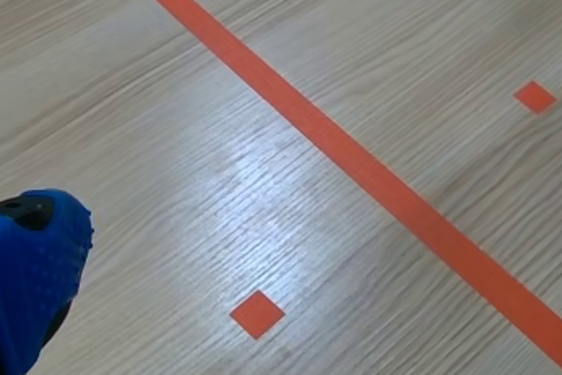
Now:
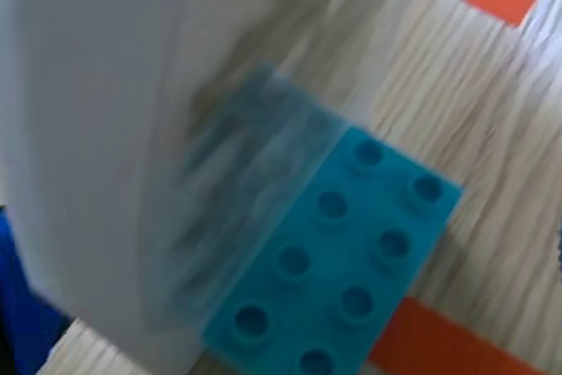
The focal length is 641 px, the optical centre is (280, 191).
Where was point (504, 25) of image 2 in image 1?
[530, 111]
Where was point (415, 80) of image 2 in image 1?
[475, 127]
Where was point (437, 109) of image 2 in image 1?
[481, 142]
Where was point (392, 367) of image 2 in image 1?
[423, 239]
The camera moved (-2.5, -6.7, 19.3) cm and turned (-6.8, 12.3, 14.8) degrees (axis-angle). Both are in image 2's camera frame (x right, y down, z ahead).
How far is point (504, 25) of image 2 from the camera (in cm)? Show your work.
Same point in image 1: (530, 111)
Lens distortion: small
Without the rotation = (530, 111) rotated by (6.8, -12.3, -14.8) degrees = (350, -4)
Shift in x = 350 - 504 = -154 px
Pixels from centre = 350 - 280 = 70 px
Depth = (focal length · move right - pixels from centre · move ahead) / shift = (641 · (-2.5) - 70 · 19.3) / (-154) = (-1602.5 - 1351) / (-154) = -2953.5 / (-154) = 19.2 cm
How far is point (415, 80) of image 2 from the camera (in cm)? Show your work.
Same point in image 1: (475, 127)
Lens distortion: small
Without the rotation = (475, 127) rotated by (6.8, -12.3, -14.8) degrees = (304, 23)
Shift in x = 304 - 415 = -111 px
Pixels from centre = 304 - 280 = 24 px
Depth = (focal length · move right - pixels from centre · move ahead) / shift = (641 · (-2.5) - 24 · 19.3) / (-111) = (-1602.5 - 463.2) / (-111) = -2065.7 / (-111) = 18.6 cm
